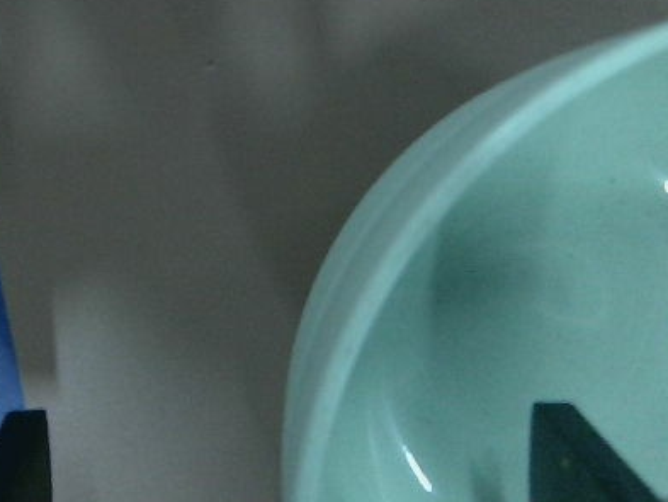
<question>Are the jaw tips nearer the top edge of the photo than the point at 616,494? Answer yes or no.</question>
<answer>yes</answer>
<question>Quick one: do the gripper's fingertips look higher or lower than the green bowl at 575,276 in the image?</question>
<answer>lower</answer>
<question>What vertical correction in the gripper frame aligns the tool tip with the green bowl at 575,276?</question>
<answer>1.0 inches up</answer>
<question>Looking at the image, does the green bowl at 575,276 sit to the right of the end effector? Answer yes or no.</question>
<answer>yes</answer>
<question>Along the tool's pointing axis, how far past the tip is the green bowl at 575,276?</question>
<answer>0.8 inches</answer>
